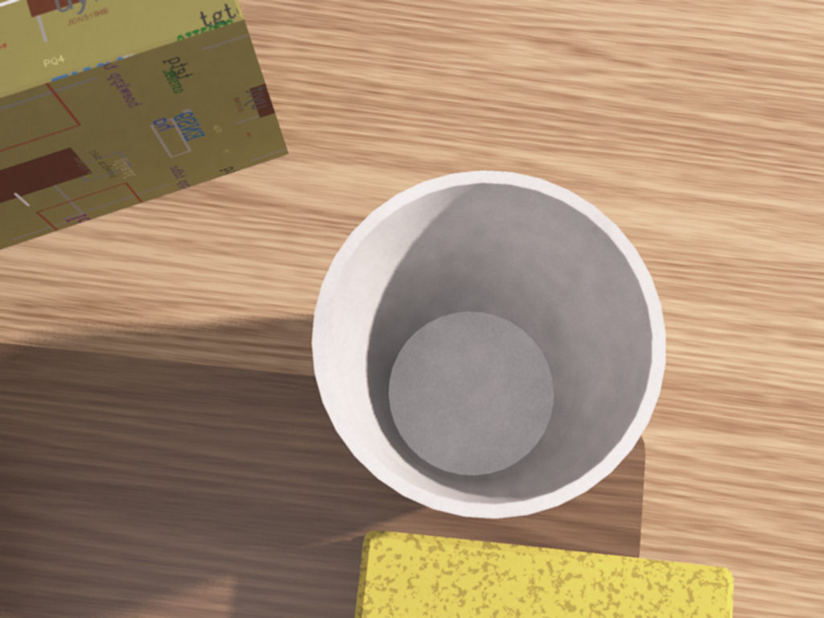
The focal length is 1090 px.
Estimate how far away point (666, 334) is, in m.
0.339
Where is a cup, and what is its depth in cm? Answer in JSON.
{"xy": [488, 344], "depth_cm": 33.4}
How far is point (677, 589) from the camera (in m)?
0.291
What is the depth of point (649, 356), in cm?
24.7
